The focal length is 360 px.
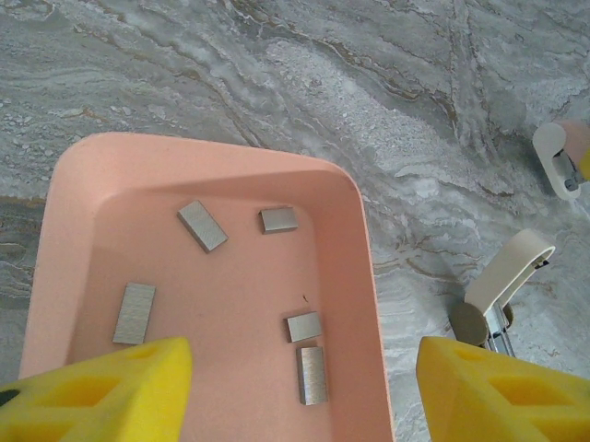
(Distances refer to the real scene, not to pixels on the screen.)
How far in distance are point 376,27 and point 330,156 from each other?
14.2 cm

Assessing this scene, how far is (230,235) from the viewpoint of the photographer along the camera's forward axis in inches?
7.57

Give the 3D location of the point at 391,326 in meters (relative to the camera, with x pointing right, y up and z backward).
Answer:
(0.055, -0.062, -0.214)

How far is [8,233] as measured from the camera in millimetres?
156

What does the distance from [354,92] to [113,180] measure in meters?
0.18

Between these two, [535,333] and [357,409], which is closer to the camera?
[357,409]

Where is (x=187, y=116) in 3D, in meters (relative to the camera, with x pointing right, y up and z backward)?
(-0.064, 0.060, -0.207)

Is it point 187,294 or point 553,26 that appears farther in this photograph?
point 553,26

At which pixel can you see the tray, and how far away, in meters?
[83,184], 0.152 meters

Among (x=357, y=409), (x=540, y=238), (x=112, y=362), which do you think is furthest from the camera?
(x=540, y=238)

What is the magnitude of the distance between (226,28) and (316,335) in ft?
0.67

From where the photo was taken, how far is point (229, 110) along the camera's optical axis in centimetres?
21.9

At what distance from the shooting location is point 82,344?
0.15m

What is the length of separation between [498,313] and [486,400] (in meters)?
0.19

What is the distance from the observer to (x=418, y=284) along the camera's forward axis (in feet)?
0.76

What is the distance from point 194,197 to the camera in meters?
0.19

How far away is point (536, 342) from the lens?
256 mm

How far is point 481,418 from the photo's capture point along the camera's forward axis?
0.201 feet
